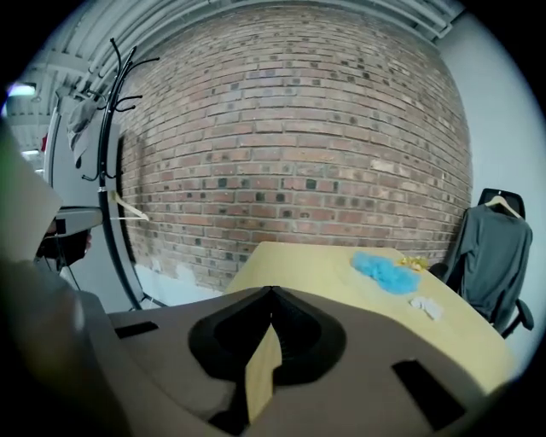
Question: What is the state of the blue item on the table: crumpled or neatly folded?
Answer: Crumpled

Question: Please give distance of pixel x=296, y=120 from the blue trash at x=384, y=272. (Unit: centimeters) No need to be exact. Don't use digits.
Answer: Fifty-nine centimetres.

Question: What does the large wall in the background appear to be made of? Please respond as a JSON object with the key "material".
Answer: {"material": "brick"}

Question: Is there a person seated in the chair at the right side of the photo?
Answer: No, there is not.

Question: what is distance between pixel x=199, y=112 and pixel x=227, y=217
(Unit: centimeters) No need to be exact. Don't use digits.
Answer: Fifty-four centimetres.

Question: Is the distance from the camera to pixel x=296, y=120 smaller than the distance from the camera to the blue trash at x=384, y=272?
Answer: No.

